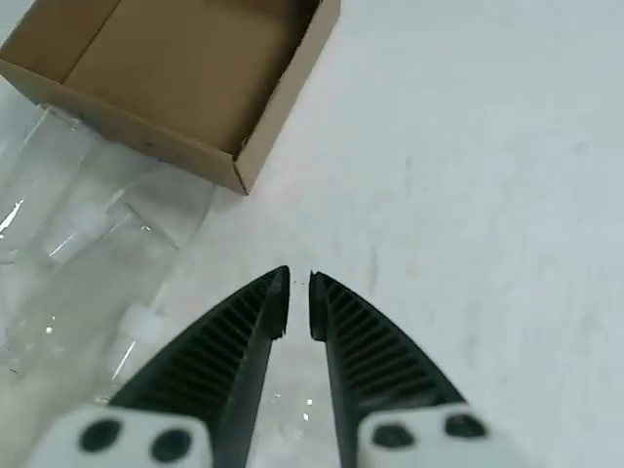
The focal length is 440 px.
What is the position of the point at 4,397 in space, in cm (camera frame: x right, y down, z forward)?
(-18.4, 9.5, 25.4)

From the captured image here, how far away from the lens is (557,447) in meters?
0.242

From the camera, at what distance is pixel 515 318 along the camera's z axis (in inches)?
10.31

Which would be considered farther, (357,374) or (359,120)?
(359,120)

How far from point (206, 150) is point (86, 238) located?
0.366ft

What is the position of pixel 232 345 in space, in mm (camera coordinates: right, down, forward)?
(-21, 26, 102)

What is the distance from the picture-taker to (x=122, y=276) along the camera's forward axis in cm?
27.4

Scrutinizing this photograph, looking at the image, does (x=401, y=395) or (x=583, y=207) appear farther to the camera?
(x=583, y=207)

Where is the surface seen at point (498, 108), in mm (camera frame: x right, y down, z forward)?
(120, -85, 301)

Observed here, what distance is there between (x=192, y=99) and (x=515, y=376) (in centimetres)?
27.0

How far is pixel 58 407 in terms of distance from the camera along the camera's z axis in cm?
25.2

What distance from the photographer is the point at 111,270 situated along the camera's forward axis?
10.83 inches

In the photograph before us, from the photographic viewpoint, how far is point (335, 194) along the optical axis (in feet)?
0.935

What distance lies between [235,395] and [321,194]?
0.674ft

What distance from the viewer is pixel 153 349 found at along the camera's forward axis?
26.2 cm

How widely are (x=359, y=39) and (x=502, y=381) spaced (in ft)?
0.814

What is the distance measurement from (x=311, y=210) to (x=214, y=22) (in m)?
0.161

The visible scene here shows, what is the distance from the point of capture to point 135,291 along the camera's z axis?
271 mm

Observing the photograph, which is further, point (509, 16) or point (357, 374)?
point (509, 16)

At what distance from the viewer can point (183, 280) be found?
0.272 metres
